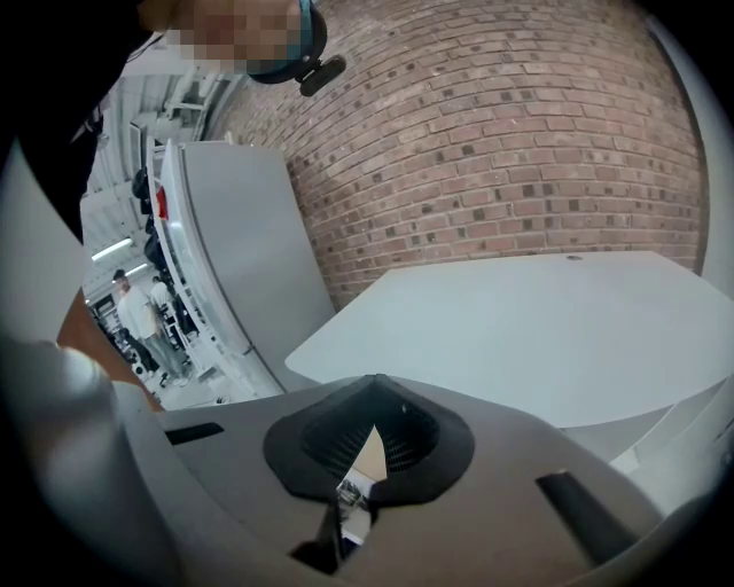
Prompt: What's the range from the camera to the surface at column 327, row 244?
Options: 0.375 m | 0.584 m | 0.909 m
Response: 0.909 m

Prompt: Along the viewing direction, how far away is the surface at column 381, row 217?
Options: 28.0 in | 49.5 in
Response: 28.0 in

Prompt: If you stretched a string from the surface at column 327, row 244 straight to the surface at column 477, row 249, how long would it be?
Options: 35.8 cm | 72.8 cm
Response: 72.8 cm

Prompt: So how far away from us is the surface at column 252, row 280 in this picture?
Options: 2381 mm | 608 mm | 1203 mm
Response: 608 mm

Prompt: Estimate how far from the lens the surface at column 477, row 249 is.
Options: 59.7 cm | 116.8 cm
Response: 59.7 cm

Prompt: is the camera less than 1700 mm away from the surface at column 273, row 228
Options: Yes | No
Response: Yes

